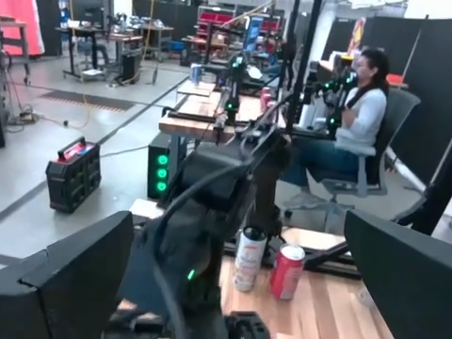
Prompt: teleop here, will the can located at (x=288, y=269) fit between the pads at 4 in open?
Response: Yes.

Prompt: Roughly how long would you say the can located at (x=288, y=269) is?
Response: Roughly 5.2 in.

